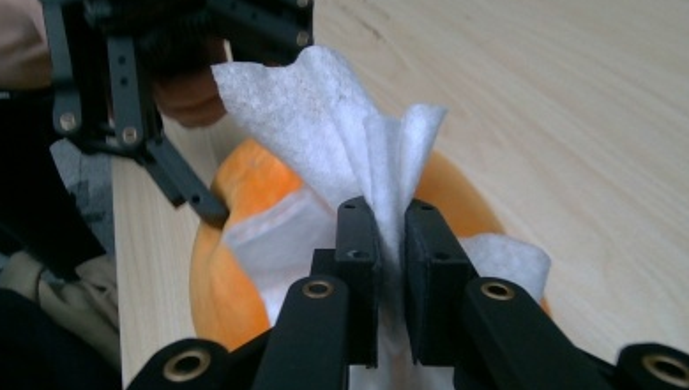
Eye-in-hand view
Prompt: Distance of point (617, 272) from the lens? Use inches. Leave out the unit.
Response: 7.3

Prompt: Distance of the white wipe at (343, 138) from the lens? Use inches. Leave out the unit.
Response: 4.6

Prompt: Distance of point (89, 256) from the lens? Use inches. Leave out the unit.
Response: 16.9

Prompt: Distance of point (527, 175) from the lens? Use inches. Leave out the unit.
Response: 9.2

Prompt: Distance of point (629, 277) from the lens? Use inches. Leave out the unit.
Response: 7.2

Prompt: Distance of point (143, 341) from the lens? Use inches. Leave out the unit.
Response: 8.2

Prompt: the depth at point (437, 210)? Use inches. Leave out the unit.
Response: 3.8

